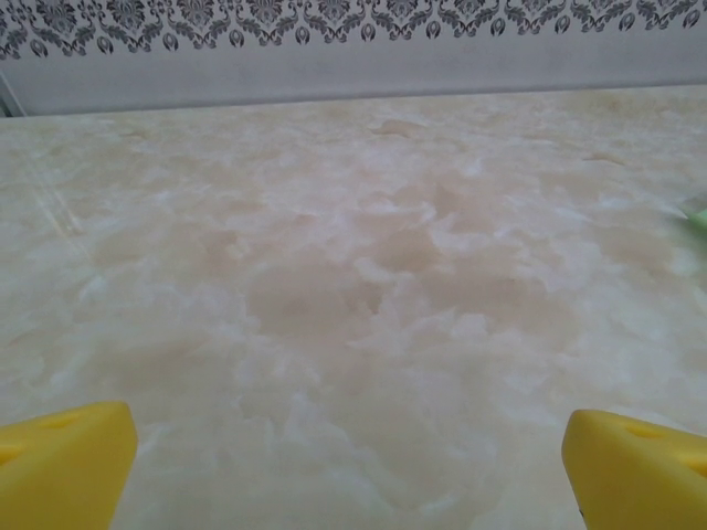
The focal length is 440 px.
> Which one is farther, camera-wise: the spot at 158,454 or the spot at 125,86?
The spot at 125,86.
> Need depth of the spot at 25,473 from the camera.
About 64 mm.
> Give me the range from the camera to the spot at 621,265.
About 246 mm.
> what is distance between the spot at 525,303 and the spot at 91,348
About 224 mm.
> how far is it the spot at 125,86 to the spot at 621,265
About 440 mm.
